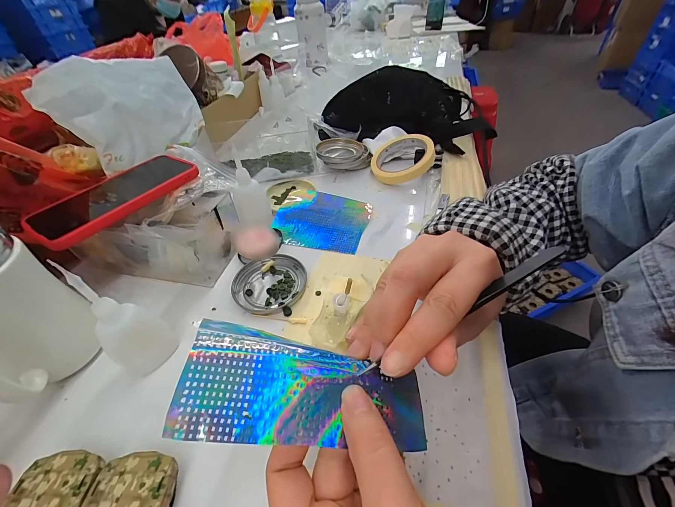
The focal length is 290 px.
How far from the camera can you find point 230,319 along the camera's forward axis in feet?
0.980

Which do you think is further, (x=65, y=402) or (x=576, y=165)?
(x=576, y=165)

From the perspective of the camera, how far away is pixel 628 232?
251 mm

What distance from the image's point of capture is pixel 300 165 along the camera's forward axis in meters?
0.497

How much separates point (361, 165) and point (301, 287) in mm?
256

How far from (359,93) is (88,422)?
647mm

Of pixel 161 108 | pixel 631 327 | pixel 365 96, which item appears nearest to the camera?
pixel 631 327

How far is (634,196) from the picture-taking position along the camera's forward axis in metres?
0.232

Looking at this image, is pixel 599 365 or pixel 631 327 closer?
pixel 631 327

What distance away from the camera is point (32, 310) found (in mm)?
227

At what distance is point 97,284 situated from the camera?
1.126 feet

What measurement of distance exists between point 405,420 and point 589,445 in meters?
0.205

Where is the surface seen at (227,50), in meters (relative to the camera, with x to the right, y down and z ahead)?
(-0.281, -0.516, 0.744)

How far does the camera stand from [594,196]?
10.47 inches

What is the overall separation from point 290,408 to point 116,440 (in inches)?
6.95

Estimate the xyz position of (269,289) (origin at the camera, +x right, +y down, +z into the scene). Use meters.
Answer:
(-0.073, 0.038, 0.315)

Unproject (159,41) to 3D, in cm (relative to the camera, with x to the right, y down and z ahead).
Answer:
(-42.1, -50.0, 69.1)

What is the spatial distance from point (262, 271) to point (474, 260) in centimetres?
24.0

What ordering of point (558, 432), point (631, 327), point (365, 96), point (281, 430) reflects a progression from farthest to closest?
point (365, 96), point (558, 432), point (631, 327), point (281, 430)

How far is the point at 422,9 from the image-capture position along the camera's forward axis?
6.199ft

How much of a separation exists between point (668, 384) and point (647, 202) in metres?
0.133

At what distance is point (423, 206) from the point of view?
16.23 inches

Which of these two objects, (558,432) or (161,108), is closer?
(558,432)
